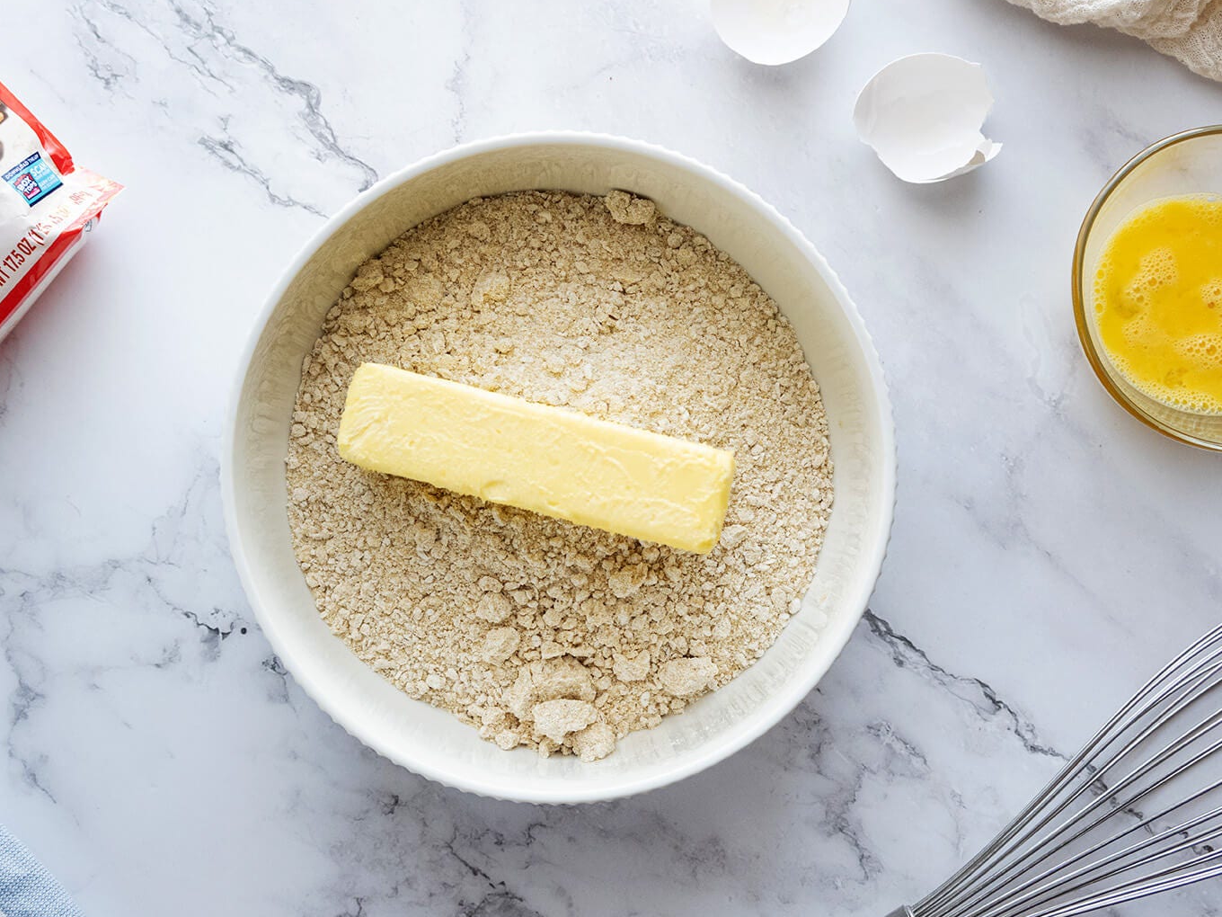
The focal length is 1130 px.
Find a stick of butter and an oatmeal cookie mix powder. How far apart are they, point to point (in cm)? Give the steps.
Stick of butter: pixel (535, 456), depth ≈ 33.1 cm
Oatmeal cookie mix powder: pixel (523, 570), depth ≈ 35.6 cm
Gap across the image ≈ 3.6 cm
Depth gap = 35.6 − 33.1 = 2.5 cm
Distance = √(gap across the image² + depth gap²) = √(3.6² + 2.5²) = 4.4 cm
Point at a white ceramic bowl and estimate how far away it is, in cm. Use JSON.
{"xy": [819, 345], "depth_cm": 35.8}
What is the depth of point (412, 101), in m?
0.392
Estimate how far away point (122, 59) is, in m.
0.394
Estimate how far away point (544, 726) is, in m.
0.350
